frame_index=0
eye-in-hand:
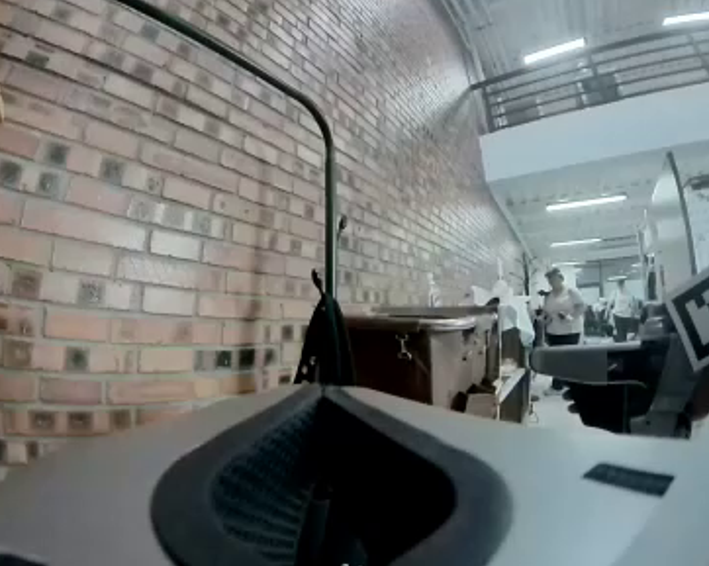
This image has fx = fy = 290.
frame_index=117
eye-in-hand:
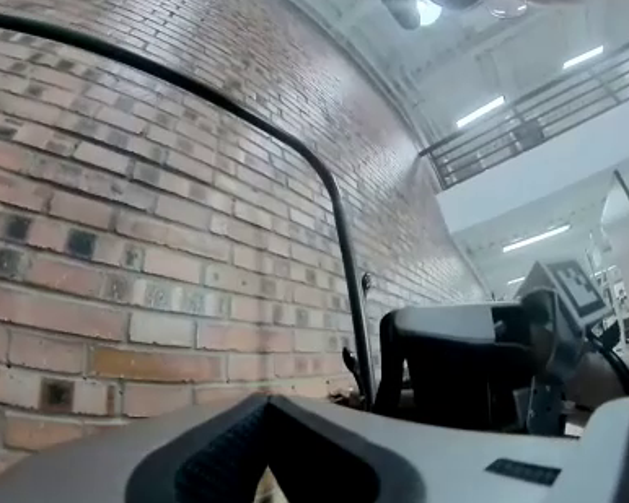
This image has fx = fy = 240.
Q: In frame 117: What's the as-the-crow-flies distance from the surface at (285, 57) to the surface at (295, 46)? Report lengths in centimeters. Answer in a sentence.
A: It's about 46.3 centimeters.
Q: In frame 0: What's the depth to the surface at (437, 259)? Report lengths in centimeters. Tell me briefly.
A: About 183.3 centimeters from the camera.
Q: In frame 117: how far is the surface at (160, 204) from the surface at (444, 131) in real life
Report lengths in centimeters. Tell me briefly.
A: 596.0 centimeters
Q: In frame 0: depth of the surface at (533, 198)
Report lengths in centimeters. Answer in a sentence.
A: The camera is 430.2 centimeters from the surface at (533, 198).
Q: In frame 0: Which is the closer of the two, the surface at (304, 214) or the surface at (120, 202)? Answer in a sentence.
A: Pretty sure it's the surface at (120, 202).
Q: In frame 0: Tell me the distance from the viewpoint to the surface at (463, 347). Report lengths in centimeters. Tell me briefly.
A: Roughly 72.9 centimeters from the viewpoint.
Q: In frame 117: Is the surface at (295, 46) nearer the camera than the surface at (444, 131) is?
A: yep
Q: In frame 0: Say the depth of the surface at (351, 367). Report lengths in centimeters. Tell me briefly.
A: About 59.4 centimeters from the camera.
